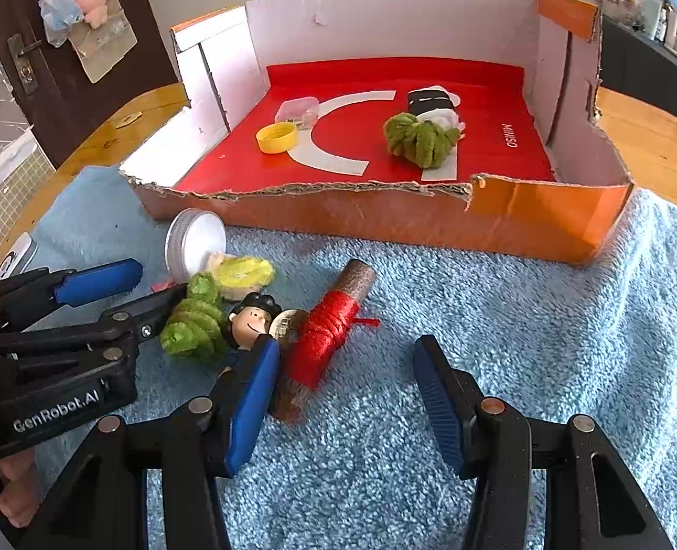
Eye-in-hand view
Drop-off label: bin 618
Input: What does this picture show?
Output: Black and blue gripper jaws reach toward a cluster of small objects in front of an open box with a few more items inside.
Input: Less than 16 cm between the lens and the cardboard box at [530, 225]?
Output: yes
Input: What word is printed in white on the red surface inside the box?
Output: MINISO
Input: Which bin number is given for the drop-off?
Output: The drop-off is bin 618.
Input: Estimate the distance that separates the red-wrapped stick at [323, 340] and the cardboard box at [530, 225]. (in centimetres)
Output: Best guess: 9.3 cm.
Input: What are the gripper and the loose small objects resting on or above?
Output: A blue, towel-like cloth
